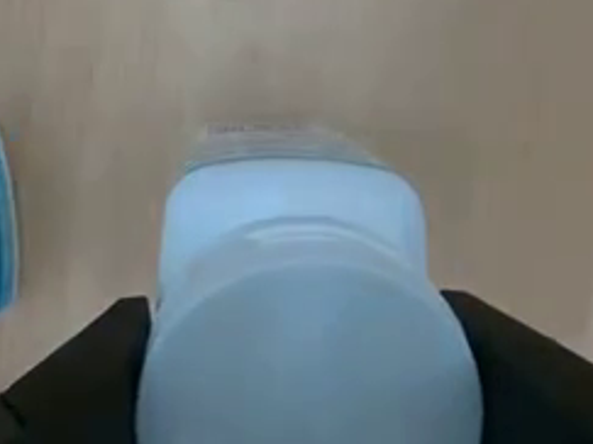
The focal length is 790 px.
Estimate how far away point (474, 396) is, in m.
0.083
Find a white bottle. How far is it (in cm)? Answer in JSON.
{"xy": [294, 359], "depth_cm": 8.1}
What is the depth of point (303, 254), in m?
0.082
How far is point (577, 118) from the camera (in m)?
0.293
